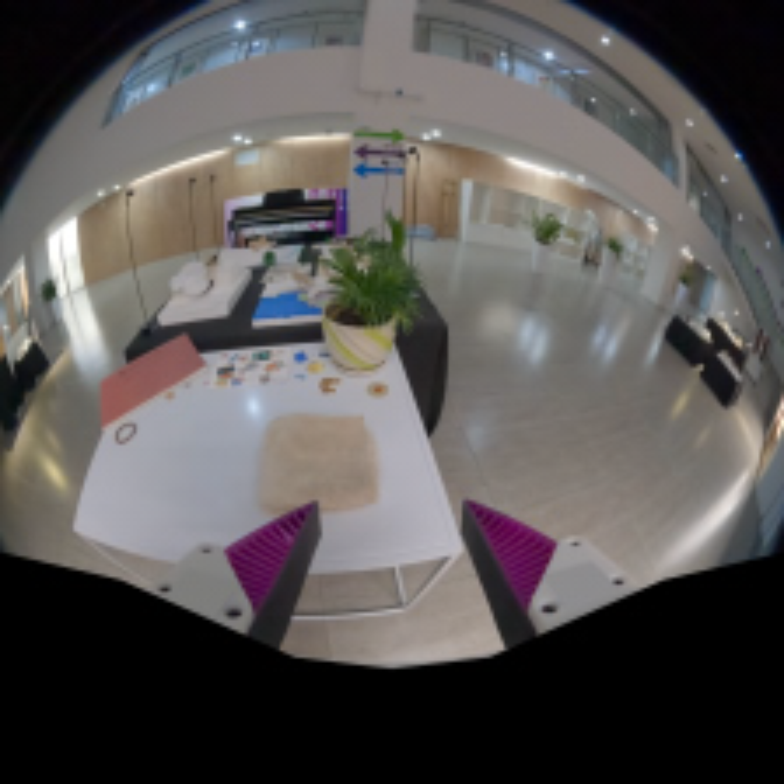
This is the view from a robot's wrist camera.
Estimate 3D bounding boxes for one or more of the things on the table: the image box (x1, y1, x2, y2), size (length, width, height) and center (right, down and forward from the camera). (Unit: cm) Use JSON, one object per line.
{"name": "beige cloth", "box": [259, 413, 378, 514], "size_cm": [20.4, 19.7, 3.3], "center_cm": [-13.1, 12.4, 53.3]}

